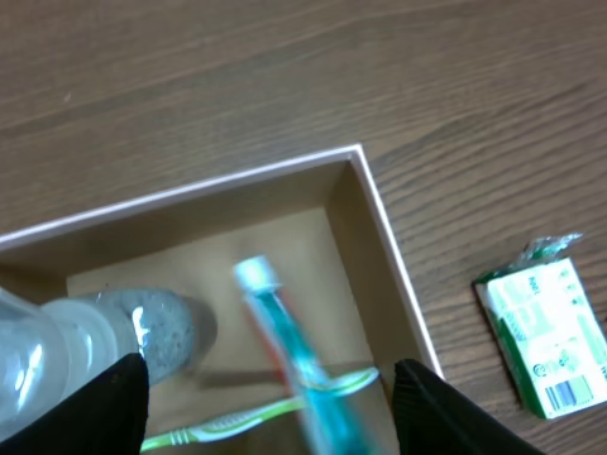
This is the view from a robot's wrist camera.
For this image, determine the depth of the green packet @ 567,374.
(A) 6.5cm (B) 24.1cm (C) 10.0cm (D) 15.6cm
(B) 24.1cm

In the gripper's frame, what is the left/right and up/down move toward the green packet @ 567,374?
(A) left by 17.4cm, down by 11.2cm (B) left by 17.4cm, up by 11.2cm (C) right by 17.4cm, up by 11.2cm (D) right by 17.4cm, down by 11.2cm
(D) right by 17.4cm, down by 11.2cm

